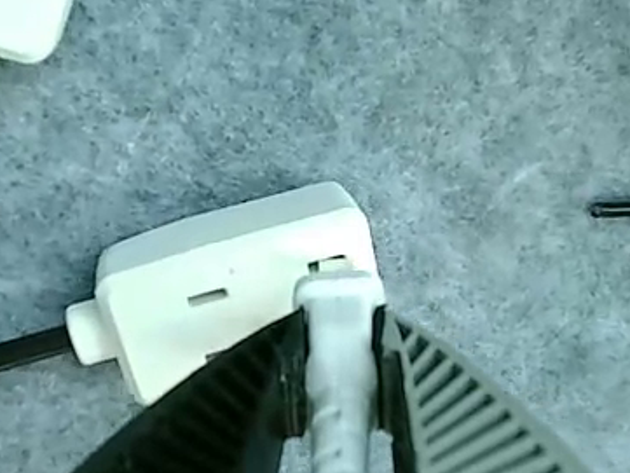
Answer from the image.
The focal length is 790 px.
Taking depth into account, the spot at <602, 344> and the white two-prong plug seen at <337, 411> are 15 centimeters apart.
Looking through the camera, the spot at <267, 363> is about 12 centimeters away.
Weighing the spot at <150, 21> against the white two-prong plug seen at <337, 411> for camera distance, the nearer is the white two-prong plug seen at <337, 411>.
